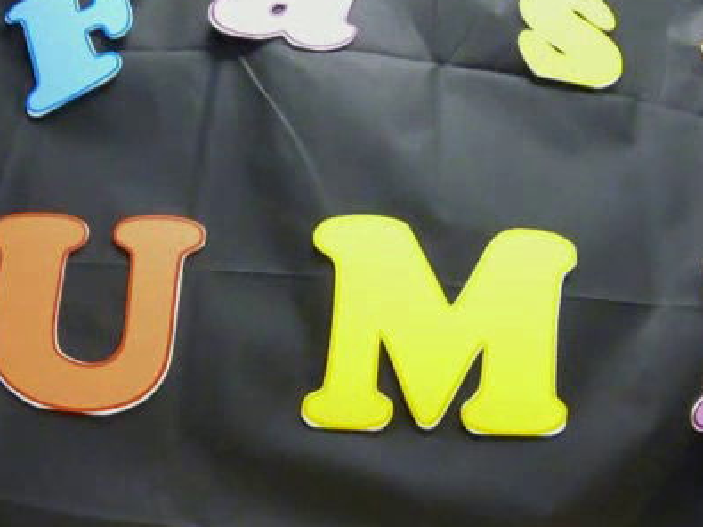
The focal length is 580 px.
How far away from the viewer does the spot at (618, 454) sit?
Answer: Approximately 69.5 centimeters
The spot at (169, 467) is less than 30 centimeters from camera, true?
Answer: No
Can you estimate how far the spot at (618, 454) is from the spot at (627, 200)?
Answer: Approximately 41.8 centimeters
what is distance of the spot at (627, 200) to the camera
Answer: Approximately 78.0 centimeters
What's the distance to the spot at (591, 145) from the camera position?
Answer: Approximately 79.7 centimeters
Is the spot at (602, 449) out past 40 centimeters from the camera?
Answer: Yes
